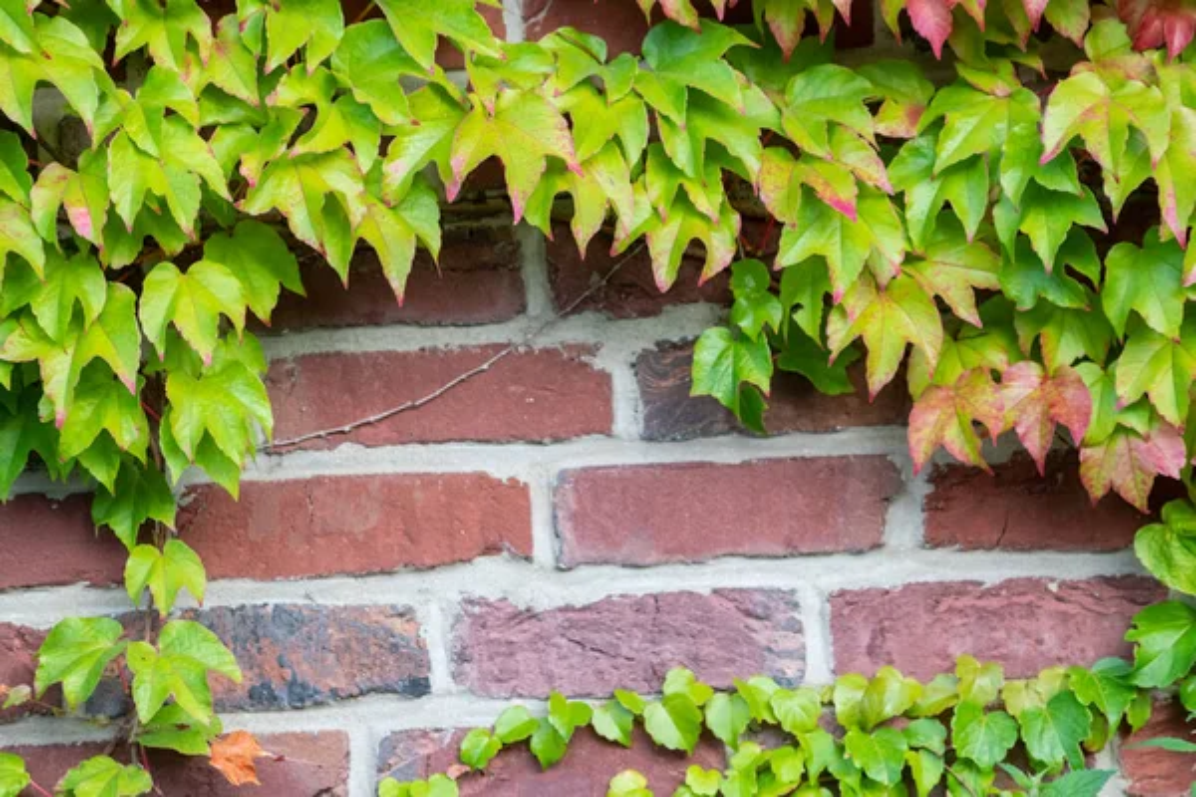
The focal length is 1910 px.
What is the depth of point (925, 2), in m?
1.051
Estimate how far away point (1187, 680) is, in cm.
113.6
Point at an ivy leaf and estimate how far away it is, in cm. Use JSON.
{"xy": [513, 142], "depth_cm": 104.2}
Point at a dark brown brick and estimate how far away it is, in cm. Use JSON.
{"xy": [628, 642], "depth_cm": 115.3}
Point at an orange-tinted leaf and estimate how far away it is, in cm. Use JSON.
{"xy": [1045, 405], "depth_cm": 110.1}
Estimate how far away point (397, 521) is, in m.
1.148
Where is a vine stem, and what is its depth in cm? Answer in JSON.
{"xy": [461, 375], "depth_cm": 114.3}
